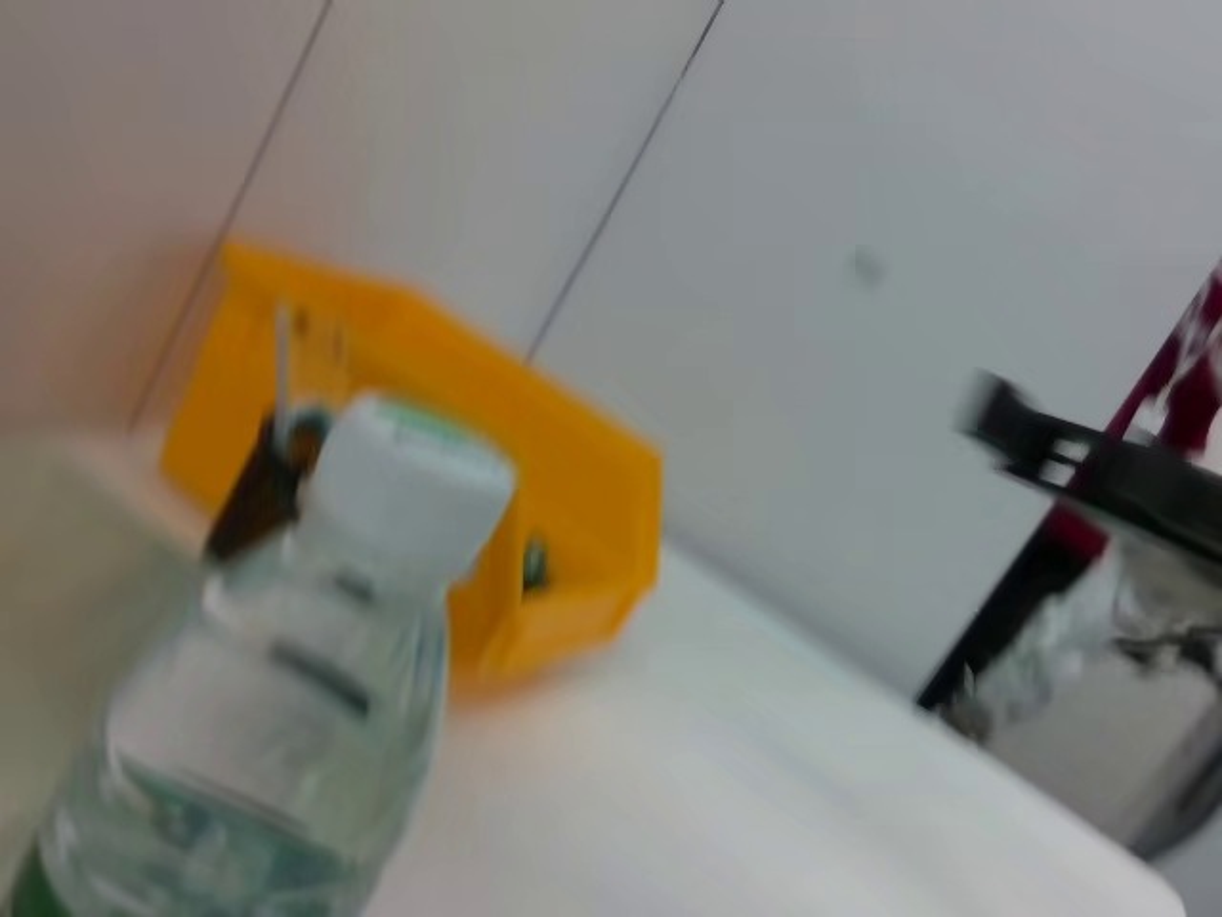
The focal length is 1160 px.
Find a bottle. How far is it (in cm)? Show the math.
Location: (289, 705)
Edge pixels: (167, 635), (426, 768)
Size in the image = √((426 − 167)² + (768 − 635)²) = 291 px
Actual size ≈ 5.0 cm
Distance from the camera = focal length × actual size / size in the image = 1160 × 5.0 / 291 = 19.9 cm
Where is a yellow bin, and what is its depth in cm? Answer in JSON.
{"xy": [596, 493], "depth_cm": 59.1}
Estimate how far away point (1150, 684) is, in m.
2.284
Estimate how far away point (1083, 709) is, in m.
2.333
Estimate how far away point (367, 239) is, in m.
0.676
